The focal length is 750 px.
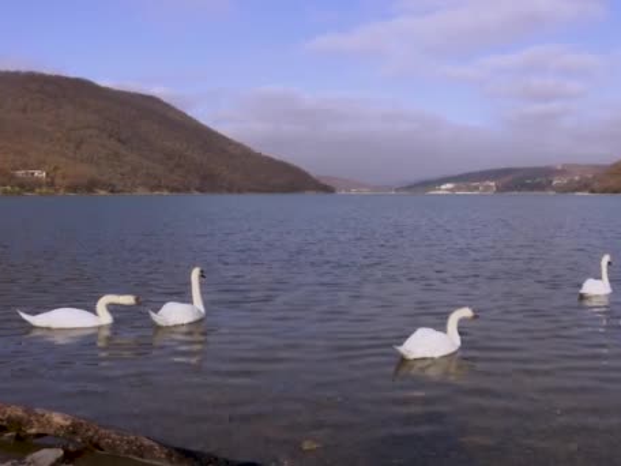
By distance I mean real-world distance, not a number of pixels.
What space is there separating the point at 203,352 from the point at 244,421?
13.0 ft

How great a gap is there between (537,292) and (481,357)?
7.78 metres

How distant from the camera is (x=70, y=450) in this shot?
7.38m

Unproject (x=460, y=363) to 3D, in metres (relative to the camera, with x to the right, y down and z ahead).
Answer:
(2.36, 2.04, 11.60)

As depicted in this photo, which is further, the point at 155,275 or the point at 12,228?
the point at 12,228

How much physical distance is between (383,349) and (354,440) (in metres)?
4.49

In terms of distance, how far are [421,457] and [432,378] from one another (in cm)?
313

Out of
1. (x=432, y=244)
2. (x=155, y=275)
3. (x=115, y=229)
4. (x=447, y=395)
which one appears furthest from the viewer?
(x=115, y=229)

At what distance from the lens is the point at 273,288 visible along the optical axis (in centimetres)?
2010

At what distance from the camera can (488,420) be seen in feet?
29.1

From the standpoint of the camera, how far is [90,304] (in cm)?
1818

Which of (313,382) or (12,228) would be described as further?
(12,228)

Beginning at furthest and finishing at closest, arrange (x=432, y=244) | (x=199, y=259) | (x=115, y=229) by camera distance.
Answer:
(x=115, y=229) > (x=432, y=244) > (x=199, y=259)

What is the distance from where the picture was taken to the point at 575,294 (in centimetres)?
1856

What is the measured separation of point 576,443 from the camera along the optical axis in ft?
26.6

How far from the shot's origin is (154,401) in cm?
983

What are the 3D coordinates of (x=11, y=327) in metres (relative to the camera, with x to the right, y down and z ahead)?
(-5.91, 1.87, 14.96)

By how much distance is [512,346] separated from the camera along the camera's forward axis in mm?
12763

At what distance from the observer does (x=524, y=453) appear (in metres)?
7.86

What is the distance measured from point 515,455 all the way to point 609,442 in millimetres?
1180

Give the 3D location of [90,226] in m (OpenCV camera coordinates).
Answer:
(-14.10, -0.39, 48.36)

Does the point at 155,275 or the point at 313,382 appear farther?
the point at 155,275

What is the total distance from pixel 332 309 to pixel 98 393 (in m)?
7.27
